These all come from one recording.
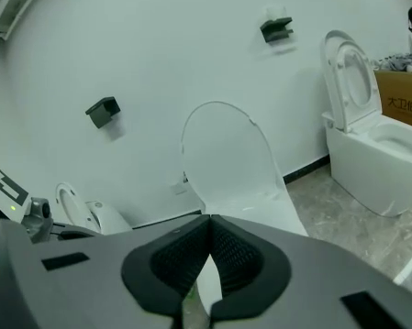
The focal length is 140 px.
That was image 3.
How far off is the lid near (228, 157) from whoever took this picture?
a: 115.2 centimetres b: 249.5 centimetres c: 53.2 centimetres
c: 53.2 centimetres

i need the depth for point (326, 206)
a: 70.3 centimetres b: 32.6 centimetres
a: 70.3 centimetres

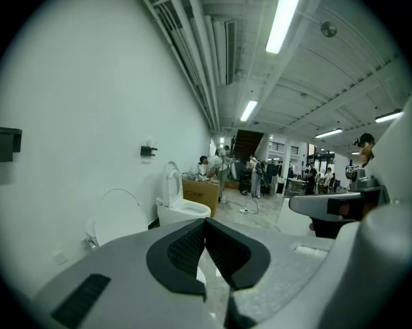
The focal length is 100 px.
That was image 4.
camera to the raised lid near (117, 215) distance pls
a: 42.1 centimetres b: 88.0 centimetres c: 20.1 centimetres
a: 42.1 centimetres

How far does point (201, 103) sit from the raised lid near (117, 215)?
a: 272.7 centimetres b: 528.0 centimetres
a: 272.7 centimetres

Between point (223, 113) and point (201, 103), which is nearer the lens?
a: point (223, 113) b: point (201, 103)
b: point (201, 103)

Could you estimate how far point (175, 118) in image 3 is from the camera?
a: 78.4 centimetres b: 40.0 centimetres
a: 78.4 centimetres

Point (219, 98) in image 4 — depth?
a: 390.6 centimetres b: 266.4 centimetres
b: 266.4 centimetres

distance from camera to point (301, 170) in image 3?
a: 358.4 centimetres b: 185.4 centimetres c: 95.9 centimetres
c: 95.9 centimetres

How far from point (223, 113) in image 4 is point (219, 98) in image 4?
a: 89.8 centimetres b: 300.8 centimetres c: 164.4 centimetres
a: 89.8 centimetres

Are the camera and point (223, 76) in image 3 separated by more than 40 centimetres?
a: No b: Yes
b: Yes

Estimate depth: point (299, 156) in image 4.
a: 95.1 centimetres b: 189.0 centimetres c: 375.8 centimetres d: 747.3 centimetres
c: 375.8 centimetres

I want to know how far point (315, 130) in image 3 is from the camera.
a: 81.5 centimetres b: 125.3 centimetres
a: 81.5 centimetres

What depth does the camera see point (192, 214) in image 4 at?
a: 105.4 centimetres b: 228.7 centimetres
a: 105.4 centimetres

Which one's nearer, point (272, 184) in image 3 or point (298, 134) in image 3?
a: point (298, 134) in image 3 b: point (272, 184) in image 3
b: point (272, 184) in image 3

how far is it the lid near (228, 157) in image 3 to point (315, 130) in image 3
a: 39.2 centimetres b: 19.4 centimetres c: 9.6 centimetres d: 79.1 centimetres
d: 79.1 centimetres

